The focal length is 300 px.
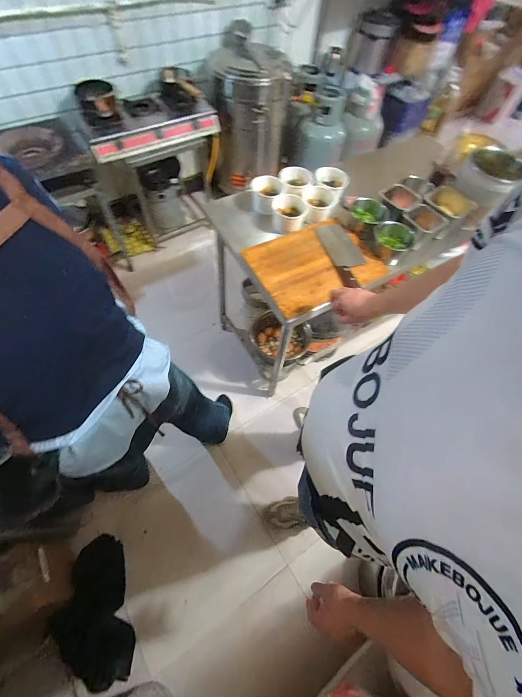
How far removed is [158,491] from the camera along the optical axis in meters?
1.395

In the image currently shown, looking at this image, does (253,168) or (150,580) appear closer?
(150,580)

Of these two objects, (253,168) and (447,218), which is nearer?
(447,218)

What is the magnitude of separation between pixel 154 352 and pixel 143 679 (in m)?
1.257

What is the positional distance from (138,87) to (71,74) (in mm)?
368

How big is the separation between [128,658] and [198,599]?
0.944 ft

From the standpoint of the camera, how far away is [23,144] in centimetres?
138.3

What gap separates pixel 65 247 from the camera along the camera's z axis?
460 millimetres

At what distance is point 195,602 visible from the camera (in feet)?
4.047

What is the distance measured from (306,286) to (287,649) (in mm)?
1345

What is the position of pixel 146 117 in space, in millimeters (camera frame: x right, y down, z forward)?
(-624, -1259, 1641)

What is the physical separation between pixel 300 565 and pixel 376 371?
1.209 m

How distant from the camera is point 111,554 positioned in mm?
1255

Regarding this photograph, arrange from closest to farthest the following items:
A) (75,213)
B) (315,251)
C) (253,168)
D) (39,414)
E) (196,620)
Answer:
(39,414)
(315,251)
(196,620)
(75,213)
(253,168)

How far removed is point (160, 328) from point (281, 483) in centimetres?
112.8

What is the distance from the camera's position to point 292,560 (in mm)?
1280

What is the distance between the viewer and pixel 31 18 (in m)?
1.336

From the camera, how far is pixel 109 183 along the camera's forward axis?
1.742 m

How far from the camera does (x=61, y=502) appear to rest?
3.948 ft

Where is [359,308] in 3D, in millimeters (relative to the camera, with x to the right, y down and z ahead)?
(234, -96, 713)

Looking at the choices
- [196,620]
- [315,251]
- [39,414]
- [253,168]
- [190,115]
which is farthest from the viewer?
[253,168]

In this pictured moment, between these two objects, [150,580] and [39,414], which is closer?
[39,414]

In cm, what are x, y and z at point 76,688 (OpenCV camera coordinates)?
(-63.7, 117.6, 104.4)
